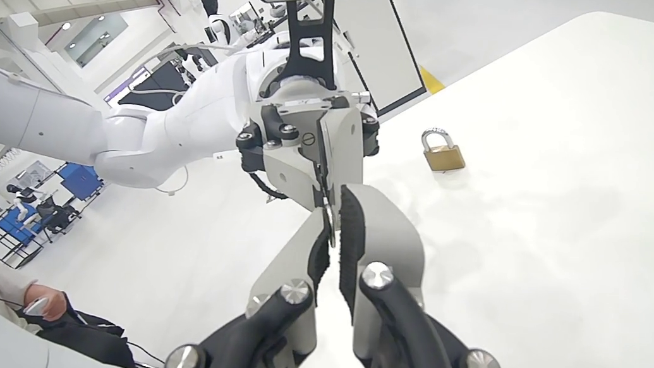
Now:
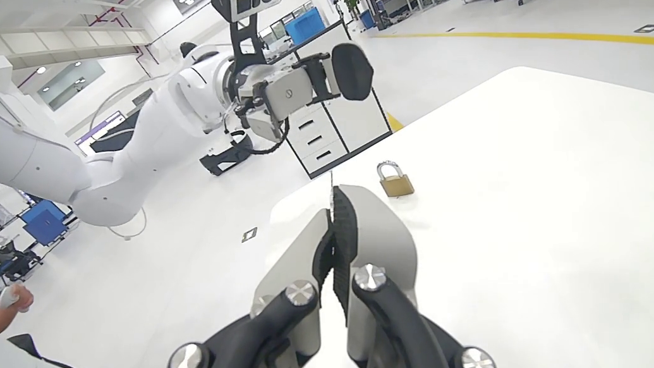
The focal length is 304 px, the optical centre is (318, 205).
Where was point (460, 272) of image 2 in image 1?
[522, 271]
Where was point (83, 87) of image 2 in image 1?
[108, 42]
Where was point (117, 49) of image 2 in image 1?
[138, 1]
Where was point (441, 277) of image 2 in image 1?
[496, 276]
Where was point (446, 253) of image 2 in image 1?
[503, 246]
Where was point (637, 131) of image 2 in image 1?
out of view
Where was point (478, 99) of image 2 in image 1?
[542, 51]
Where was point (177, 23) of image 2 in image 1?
out of view
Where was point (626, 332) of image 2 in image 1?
out of view
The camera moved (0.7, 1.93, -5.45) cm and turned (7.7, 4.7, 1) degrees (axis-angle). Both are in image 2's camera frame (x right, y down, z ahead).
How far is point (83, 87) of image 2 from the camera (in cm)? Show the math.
Match in image 1: (108, 42)
Lens distortion: too large to triangulate
Depth ≈ 546.5 cm
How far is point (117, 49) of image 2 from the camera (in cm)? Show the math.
Match in image 1: (138, 1)
Lens distortion: too large to triangulate
Depth ≈ 556.5 cm
